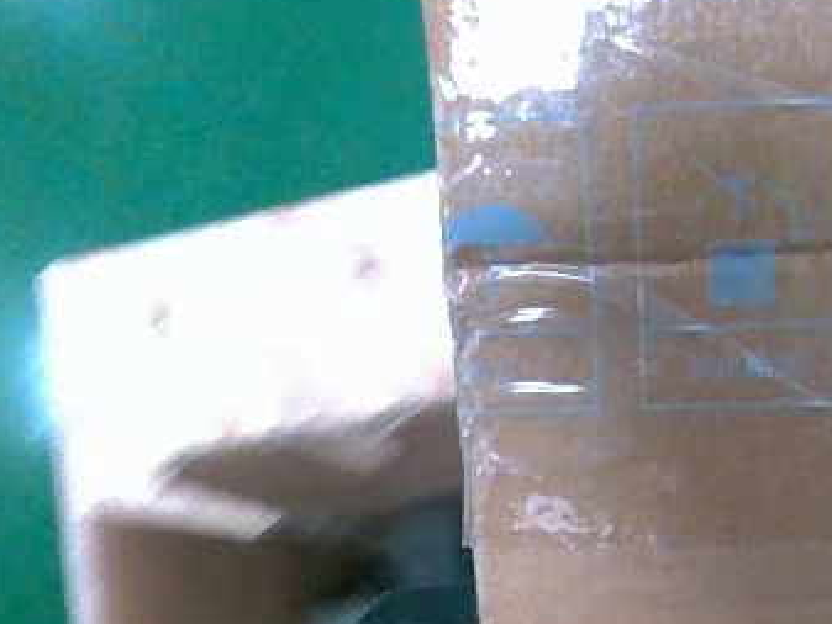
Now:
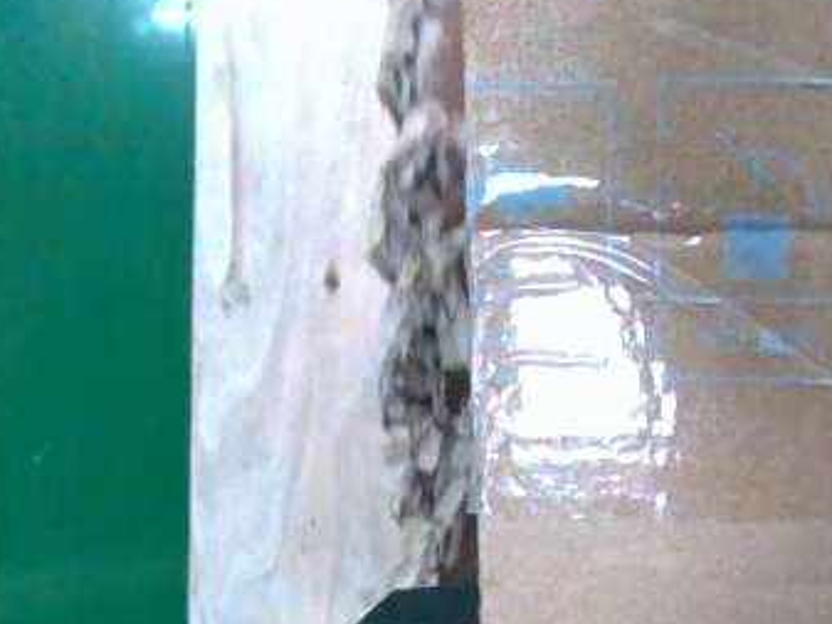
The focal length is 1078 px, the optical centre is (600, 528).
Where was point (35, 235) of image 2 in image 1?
out of view
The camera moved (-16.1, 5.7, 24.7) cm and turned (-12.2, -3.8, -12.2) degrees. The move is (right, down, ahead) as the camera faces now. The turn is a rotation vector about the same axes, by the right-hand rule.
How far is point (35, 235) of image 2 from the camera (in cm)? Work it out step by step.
Same point in image 1: out of view, so can't triangulate
Estimated depth ≈ 44.4 cm
